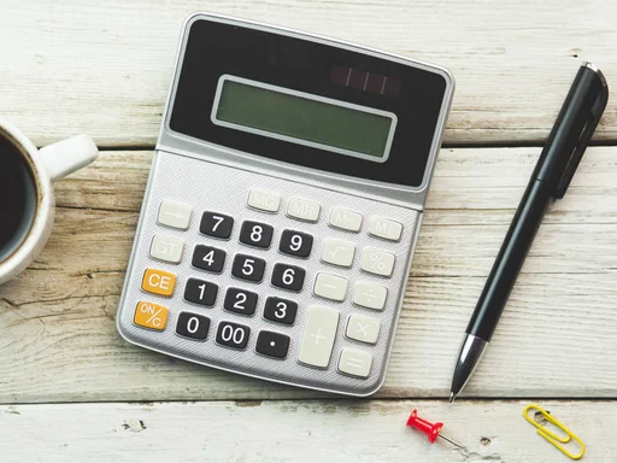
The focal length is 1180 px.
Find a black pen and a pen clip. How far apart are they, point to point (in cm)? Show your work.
Black pen: at (533, 210), depth ≈ 46.3 cm
Pen clip: at (580, 147), depth ≈ 46.9 cm
Difference across the image ≈ 3.2 cm
Depth difference = 46.9 - 46.3 = 0.6 cm
Total distance = √(difference across the image² + depth difference²) = √(3.2² + 0.6²) = 3.3 cm
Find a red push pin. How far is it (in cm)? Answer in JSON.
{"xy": [428, 428], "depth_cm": 45.7}
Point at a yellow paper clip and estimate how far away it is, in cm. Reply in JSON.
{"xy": [551, 434], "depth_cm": 46.2}
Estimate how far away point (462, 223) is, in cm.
47.1
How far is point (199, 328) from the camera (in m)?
0.444
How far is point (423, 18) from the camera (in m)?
0.478
